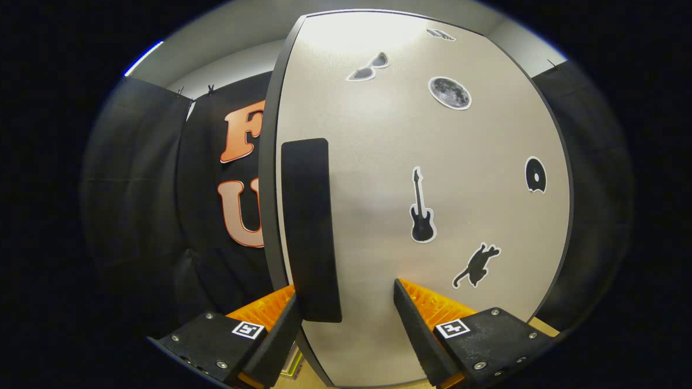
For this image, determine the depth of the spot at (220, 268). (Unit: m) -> Approx. 0.692 meters
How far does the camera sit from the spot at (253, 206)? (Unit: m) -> Approx. 0.674 meters
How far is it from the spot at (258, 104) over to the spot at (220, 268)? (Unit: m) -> Approx. 0.879 meters
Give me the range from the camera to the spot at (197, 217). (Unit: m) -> Approx. 0.703 meters
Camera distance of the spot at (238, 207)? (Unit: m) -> Approx. 0.687 meters
